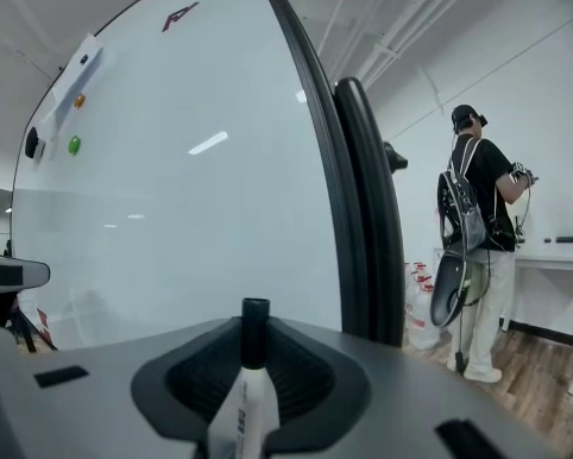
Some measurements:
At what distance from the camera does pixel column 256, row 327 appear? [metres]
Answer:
Approximately 0.097 m.
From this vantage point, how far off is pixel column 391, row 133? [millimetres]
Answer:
Approximately 2177 mm.
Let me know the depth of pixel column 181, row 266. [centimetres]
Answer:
Approximately 12.8 cm.
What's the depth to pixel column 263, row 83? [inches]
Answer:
Approximately 5.0 in.
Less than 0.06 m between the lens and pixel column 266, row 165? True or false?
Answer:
False.
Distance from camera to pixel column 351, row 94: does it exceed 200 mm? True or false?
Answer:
False.
